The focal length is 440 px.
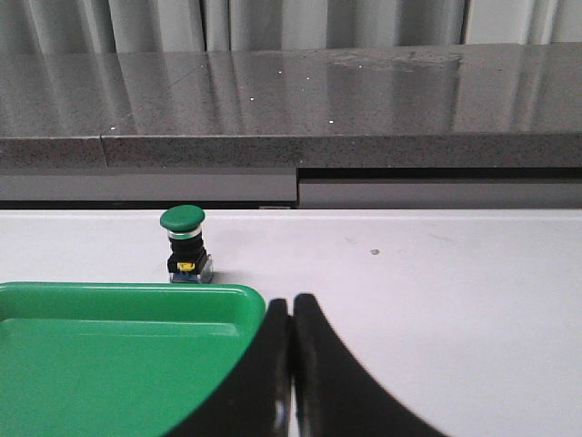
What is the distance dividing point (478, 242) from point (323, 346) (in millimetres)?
424

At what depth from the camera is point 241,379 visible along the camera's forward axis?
0.077 m

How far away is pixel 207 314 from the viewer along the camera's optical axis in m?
0.376

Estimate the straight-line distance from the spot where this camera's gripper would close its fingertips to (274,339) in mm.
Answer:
28

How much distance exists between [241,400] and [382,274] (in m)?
0.369

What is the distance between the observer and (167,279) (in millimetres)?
434

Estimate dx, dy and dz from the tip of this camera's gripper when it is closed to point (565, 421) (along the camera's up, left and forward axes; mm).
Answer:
(-102, -170, 166)

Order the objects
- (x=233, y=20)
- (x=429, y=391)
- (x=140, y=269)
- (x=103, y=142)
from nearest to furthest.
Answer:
(x=429, y=391) → (x=140, y=269) → (x=103, y=142) → (x=233, y=20)

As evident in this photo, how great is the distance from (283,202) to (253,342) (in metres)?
0.468

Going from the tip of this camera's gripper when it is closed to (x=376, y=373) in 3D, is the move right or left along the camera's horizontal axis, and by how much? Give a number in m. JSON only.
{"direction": "right", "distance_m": 0.059}

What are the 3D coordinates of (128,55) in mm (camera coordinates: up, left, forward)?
(358, 387, 1046)

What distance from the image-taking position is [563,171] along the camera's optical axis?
0.500 meters

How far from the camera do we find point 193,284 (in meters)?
0.380

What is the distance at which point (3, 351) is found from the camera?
35.8 centimetres

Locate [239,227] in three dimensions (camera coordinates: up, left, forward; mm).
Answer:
(-21, 64, 516)

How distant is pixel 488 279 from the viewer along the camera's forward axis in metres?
0.414

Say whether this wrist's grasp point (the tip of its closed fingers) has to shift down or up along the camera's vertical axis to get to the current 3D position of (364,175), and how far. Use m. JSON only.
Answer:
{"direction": "up", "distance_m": 0.072}

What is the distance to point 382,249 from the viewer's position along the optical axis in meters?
0.462

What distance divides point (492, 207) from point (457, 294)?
0.180m

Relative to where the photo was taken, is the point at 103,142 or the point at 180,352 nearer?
the point at 180,352

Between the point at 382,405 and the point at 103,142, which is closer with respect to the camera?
the point at 382,405

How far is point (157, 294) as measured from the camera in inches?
14.83

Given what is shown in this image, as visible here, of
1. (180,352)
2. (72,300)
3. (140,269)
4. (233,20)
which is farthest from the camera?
(233,20)

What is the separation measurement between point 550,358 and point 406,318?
0.105 metres

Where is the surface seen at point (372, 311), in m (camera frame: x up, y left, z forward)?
(-0.088, -0.066, 0.381)

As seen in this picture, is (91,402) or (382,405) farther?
(91,402)

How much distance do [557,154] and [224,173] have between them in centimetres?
37.2
